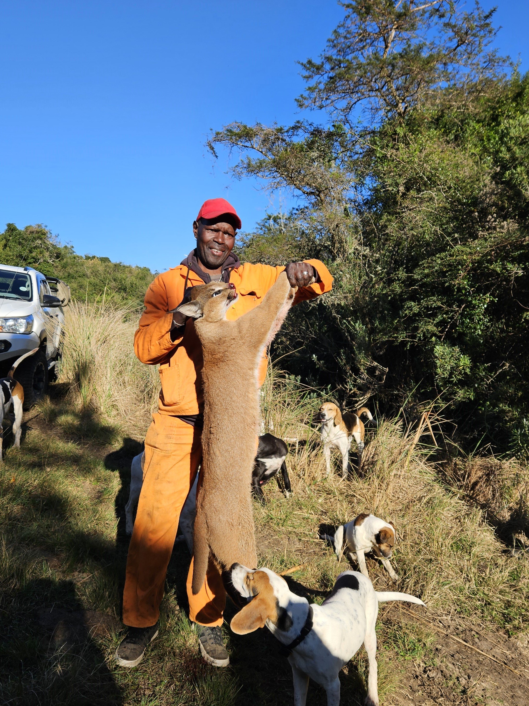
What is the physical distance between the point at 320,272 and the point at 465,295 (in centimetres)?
463

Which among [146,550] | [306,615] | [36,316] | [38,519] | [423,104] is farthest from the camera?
[423,104]

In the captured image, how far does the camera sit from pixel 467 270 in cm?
668

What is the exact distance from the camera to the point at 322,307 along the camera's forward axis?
9.48 m

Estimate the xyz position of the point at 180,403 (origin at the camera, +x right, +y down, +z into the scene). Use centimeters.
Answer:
(-49, 30, 265)

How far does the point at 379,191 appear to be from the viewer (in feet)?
32.8

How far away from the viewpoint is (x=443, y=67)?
1463cm

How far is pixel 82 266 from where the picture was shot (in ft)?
68.7

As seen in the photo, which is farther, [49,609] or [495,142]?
[495,142]

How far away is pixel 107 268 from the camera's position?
23547 mm

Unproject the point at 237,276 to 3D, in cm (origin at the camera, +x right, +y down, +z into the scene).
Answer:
(-17, -46, 291)

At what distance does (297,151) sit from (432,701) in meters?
13.5

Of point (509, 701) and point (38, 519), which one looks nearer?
point (509, 701)

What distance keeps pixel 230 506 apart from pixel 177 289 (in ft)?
4.28

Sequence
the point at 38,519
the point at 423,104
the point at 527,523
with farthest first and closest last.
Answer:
the point at 423,104 > the point at 527,523 > the point at 38,519

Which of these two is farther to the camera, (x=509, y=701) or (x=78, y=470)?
(x=78, y=470)

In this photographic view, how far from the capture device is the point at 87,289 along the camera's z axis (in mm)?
13317

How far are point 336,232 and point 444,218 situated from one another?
353 centimetres

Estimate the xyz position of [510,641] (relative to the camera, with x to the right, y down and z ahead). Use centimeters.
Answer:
(180, 212, 333)

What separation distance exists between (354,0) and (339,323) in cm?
1197

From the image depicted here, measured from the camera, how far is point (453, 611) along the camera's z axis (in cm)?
354

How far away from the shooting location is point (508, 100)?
14.7 m

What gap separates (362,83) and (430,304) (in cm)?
1023
